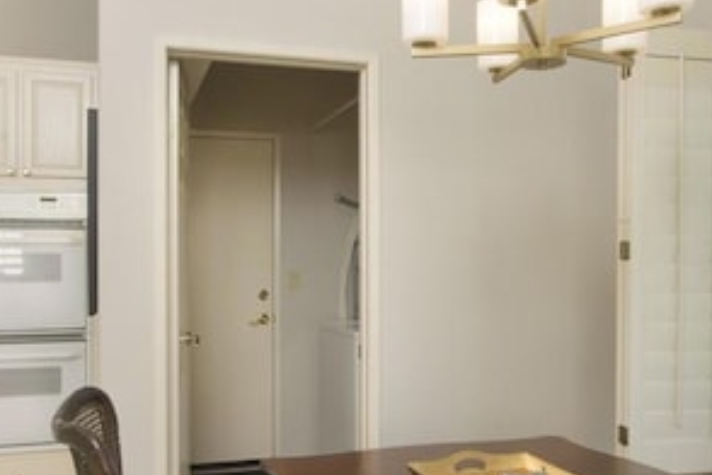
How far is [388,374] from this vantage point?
2717mm

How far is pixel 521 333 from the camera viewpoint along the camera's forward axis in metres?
2.90

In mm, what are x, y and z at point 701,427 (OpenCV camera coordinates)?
(1230, 686, 2456)

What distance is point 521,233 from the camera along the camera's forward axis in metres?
2.93

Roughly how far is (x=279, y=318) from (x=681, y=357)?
106 inches

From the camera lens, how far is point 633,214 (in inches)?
95.6

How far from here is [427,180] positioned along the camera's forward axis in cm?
281

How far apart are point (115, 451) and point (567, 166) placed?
2312mm

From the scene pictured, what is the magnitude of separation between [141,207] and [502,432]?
1.73 metres

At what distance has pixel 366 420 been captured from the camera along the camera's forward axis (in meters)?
2.70

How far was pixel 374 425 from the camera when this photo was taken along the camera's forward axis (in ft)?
8.83

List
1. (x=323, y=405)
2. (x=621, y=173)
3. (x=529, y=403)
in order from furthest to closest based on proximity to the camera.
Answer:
(x=323, y=405), (x=529, y=403), (x=621, y=173)

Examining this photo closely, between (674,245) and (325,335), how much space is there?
2.38m

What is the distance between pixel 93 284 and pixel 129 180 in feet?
1.32

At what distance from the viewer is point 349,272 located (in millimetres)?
4557

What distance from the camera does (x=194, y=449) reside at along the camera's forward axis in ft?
14.4

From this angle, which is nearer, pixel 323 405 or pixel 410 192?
pixel 410 192

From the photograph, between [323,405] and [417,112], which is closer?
[417,112]

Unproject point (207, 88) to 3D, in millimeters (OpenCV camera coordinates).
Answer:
(-897, -881, 4108)

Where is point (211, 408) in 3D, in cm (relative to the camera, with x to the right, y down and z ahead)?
(-95, 113, 441)

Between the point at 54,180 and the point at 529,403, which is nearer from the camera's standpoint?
the point at 529,403

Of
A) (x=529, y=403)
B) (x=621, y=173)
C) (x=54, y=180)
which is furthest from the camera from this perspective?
(x=54, y=180)

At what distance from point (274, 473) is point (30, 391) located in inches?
84.3
